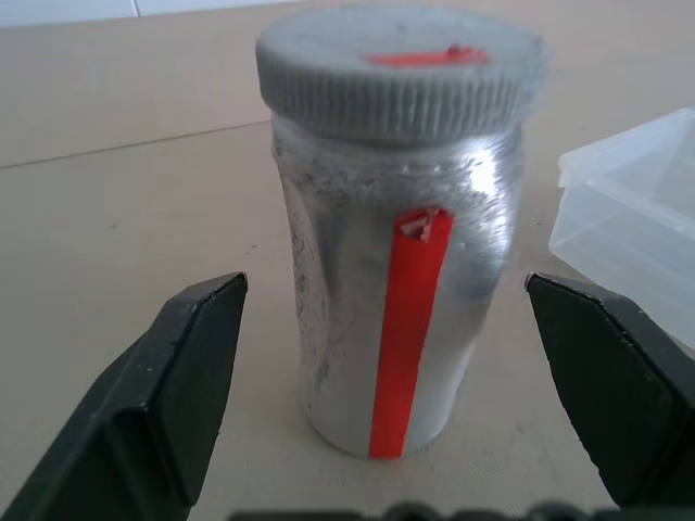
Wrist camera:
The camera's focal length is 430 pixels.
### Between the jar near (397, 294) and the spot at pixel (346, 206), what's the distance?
21 mm

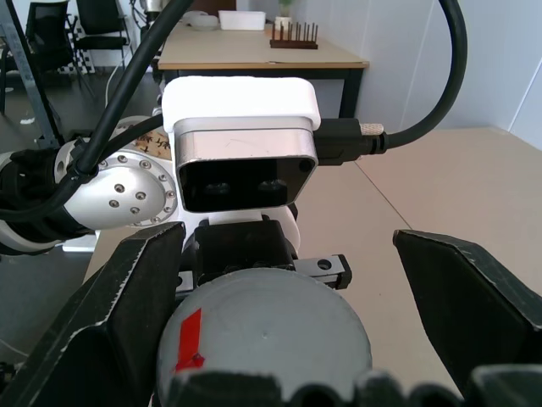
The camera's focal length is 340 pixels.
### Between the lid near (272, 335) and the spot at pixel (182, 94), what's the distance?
70 mm

